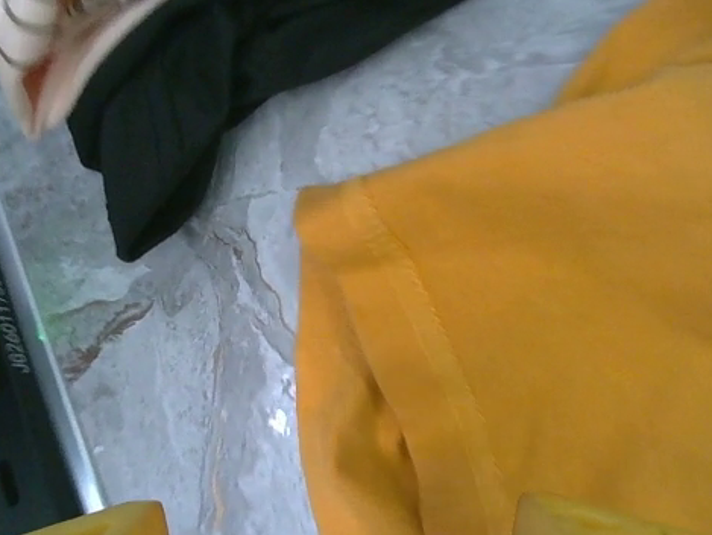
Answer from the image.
[request] Need the closer of the spot at pixel (11, 531) and the spot at pixel (519, 227) to the camera.
[reply] the spot at pixel (519, 227)
[request] depth check: the spot at pixel (214, 502) vs the spot at pixel (639, 216), which is farther
[reply] the spot at pixel (214, 502)
[request] Let me know whether the spot at pixel (609, 22) is farther from the camera than 10 centimeters.
[reply] yep
[request] Which one is more in the foreground, the spot at pixel (85, 228) or the spot at pixel (179, 78)?
[reply] the spot at pixel (179, 78)
[request] Can you estimate how far the spot at pixel (85, 228) is from the spot at pixel (214, 502)?
[reply] 10.6 centimeters
